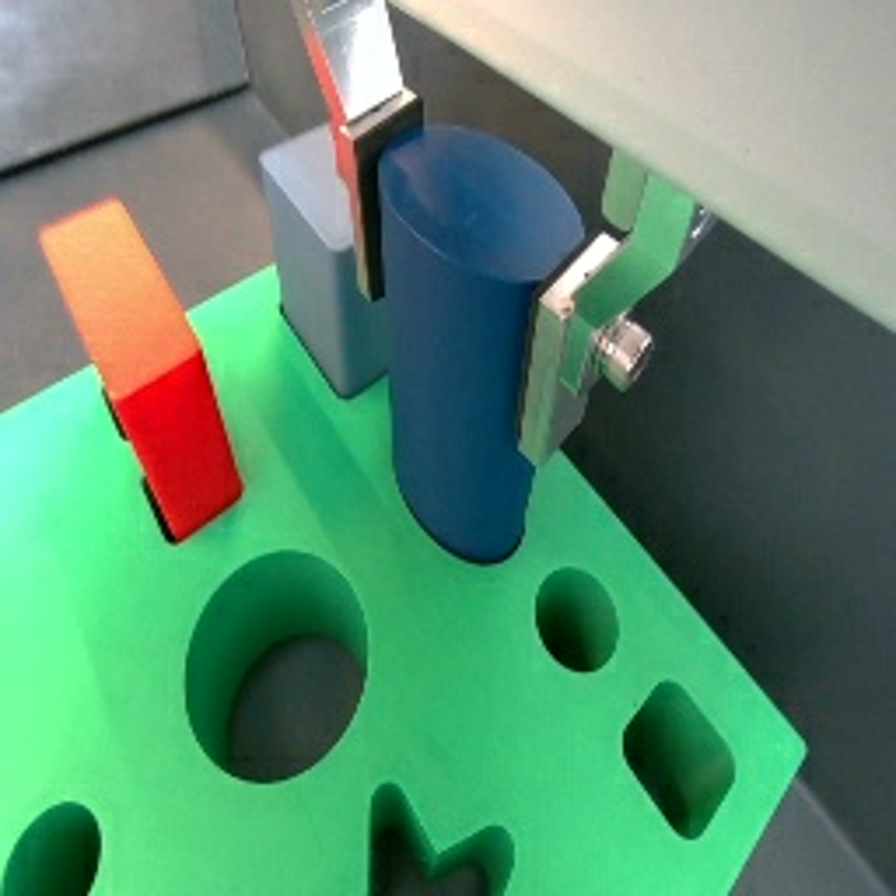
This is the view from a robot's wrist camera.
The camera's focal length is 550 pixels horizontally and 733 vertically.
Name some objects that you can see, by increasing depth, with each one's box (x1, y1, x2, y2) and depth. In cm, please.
1. red rectangular block: [38, 200, 242, 539]; 14.3 cm
2. green shape sorting board: [0, 270, 805, 896]; 15.7 cm
3. gray-blue square block: [259, 126, 388, 396]; 18.7 cm

